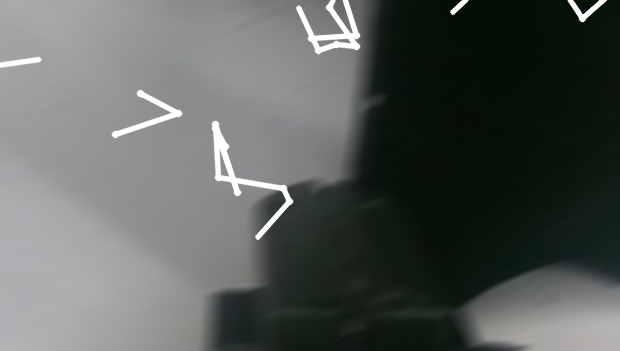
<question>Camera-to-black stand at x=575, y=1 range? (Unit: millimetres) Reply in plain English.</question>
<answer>The photo places the black stand at x=575, y=1 at a depth of 116 mm.</answer>
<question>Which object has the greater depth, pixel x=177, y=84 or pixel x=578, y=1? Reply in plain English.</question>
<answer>Comparing pixel x=578, y=1 and pixel x=177, y=84, the more distant object is pixel x=177, y=84.</answer>
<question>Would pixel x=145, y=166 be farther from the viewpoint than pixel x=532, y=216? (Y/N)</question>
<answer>Y.</answer>
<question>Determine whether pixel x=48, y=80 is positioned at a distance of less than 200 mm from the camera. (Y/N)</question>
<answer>Y.</answer>
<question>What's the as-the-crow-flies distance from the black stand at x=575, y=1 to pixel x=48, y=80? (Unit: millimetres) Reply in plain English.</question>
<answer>The 3D distance between the black stand at x=575, y=1 and pixel x=48, y=80 comes to 94 mm.</answer>
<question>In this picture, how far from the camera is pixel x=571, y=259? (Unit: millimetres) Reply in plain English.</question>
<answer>Pixel x=571, y=259 is at a depth of 128 mm.</answer>
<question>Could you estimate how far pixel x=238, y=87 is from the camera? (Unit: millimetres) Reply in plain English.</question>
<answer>The estimated depth of pixel x=238, y=87 from the camera is 150 mm.</answer>
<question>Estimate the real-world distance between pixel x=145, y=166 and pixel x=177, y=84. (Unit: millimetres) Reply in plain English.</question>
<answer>A straight line from pixel x=145, y=166 to pixel x=177, y=84 would be 20 mm long.</answer>
